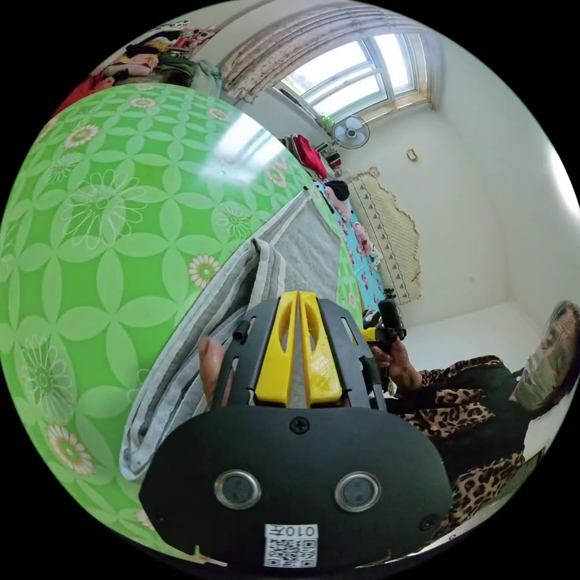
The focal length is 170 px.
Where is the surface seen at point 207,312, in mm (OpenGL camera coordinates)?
(-127, -23, -231)

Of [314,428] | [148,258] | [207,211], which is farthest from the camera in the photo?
[207,211]

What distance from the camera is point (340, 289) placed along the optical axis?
2.076 ft

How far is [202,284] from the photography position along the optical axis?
0.826ft

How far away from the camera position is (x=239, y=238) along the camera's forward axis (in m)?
0.330

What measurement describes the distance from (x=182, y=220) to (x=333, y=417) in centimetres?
33.1

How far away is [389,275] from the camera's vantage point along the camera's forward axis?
299.8 centimetres

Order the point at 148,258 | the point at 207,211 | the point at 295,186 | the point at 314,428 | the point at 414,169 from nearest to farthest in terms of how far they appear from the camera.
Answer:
the point at 314,428 → the point at 148,258 → the point at 207,211 → the point at 295,186 → the point at 414,169

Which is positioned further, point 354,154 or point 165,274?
point 354,154

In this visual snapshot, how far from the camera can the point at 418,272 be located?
106.17 inches

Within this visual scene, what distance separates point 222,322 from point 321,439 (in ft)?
0.750

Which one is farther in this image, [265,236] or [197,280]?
[265,236]

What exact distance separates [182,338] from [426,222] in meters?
3.596

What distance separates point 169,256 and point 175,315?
92 millimetres

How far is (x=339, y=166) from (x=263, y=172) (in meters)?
3.440

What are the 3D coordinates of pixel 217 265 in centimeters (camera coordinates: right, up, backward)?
(-13.5, 5.5, -28.1)

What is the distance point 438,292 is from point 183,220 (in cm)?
381.9

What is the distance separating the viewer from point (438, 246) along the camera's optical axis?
2320mm

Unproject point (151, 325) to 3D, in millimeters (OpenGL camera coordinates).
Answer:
(-192, -40, -179)

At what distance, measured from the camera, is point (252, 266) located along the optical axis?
0.305m

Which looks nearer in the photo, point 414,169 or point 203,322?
point 203,322

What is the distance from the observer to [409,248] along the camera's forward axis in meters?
2.634

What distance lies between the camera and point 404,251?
106.27 inches
